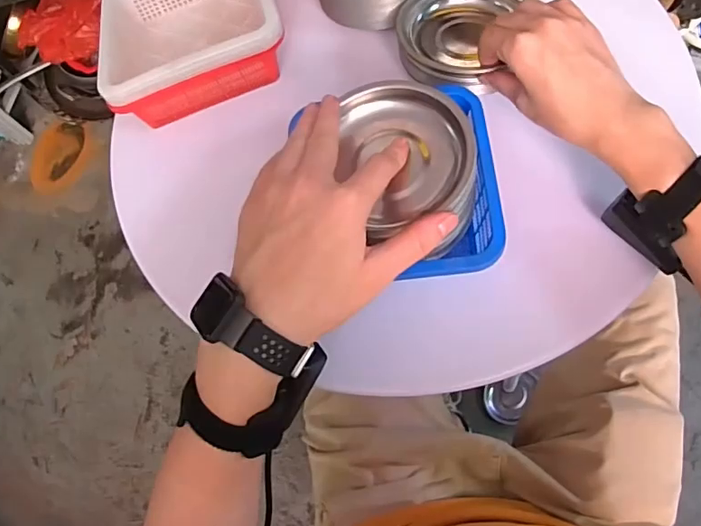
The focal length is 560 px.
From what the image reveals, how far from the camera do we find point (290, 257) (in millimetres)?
300

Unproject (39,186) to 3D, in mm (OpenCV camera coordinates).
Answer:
(-926, -205, 1444)

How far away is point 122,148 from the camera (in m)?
0.513

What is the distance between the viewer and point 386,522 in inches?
20.79

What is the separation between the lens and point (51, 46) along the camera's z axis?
123.0 cm

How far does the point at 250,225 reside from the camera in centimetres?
32.2

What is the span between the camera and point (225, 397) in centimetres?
29.9

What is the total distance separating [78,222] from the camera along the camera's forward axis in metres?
1.392

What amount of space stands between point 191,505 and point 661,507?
44.2cm

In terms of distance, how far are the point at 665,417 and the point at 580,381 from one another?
107mm

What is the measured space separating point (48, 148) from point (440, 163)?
4.876 ft

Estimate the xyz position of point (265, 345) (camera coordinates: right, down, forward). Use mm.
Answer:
(-46, 44, 293)

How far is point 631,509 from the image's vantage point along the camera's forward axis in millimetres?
456

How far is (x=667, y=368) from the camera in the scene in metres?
0.517

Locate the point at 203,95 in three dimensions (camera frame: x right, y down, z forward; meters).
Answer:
(-0.138, -0.152, 0.483)
